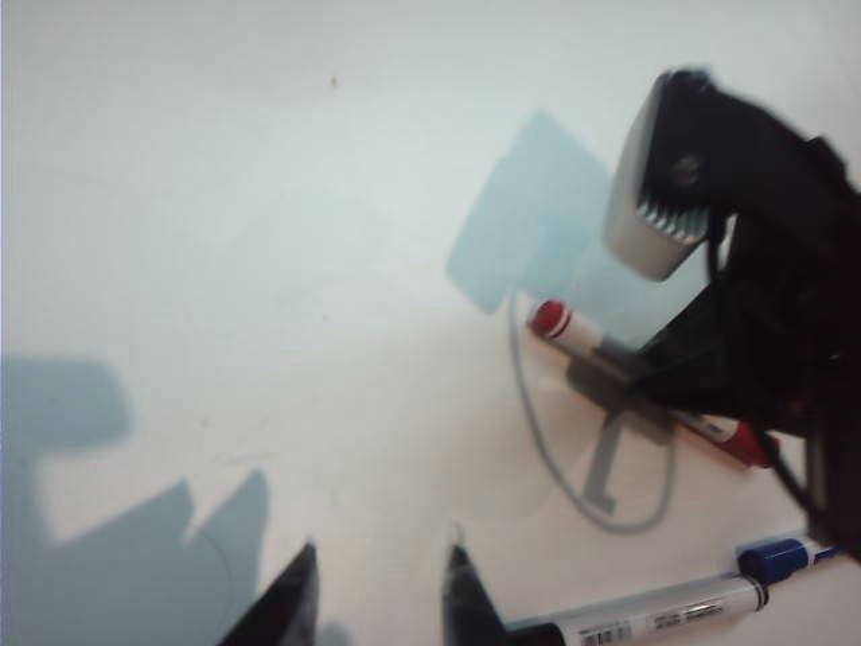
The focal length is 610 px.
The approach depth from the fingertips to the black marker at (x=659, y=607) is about 9.6 cm.
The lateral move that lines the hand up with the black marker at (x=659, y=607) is 9.5 cm to the right.
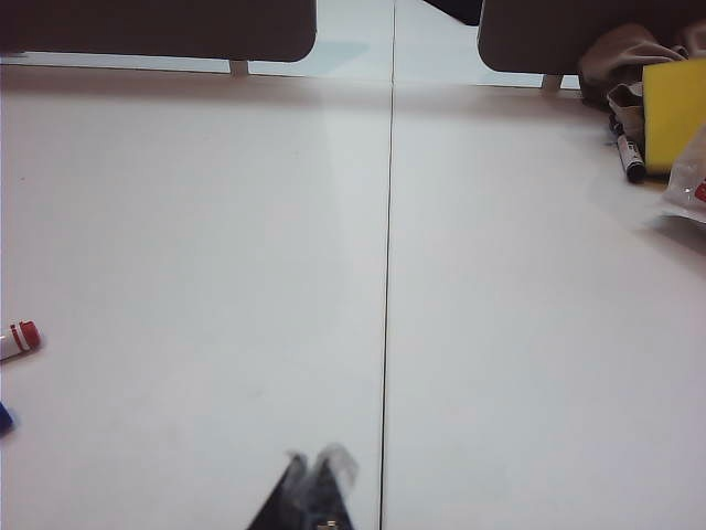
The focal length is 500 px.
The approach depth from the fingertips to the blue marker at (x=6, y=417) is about 9.3 cm.
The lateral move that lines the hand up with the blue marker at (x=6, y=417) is 15.5 cm to the left.
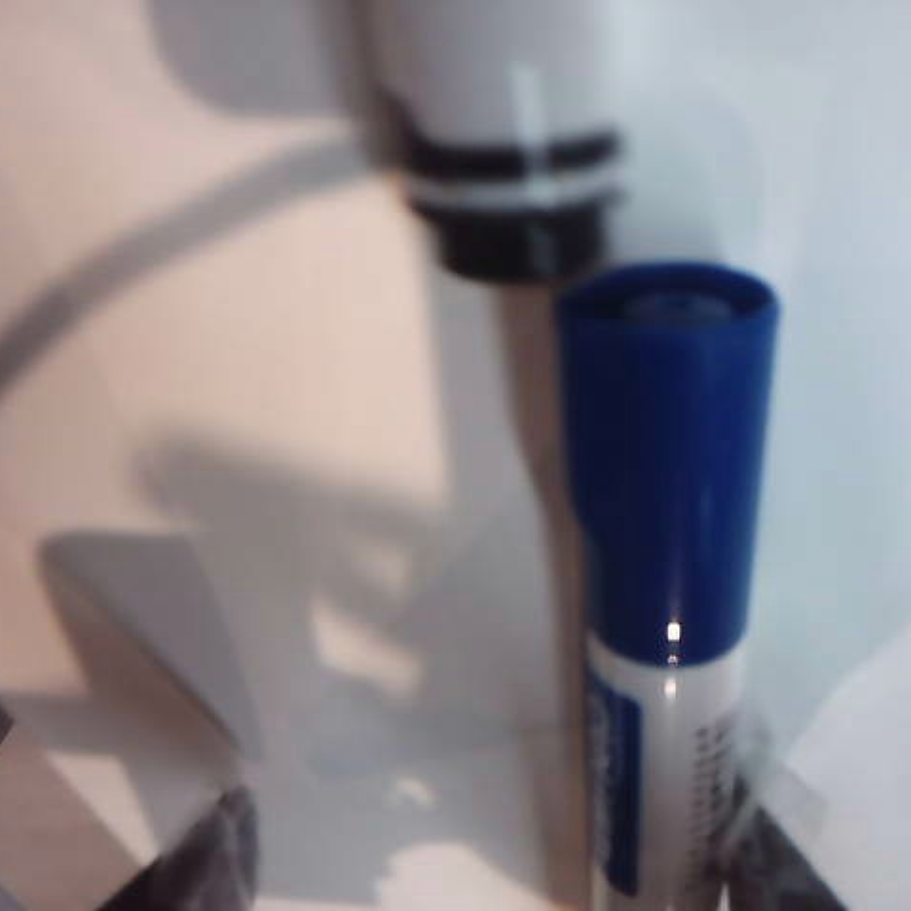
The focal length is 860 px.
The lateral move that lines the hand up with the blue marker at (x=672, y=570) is 1.7 cm to the right.
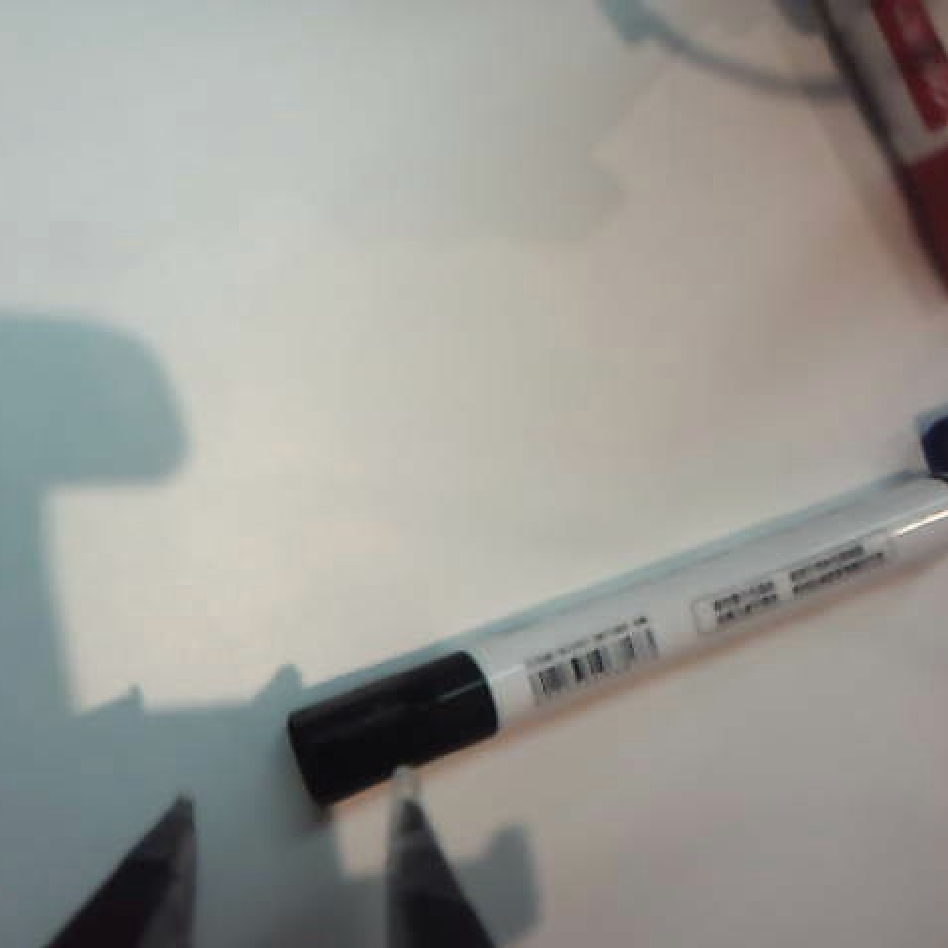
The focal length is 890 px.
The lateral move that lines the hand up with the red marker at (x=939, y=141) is 12.2 cm to the right.
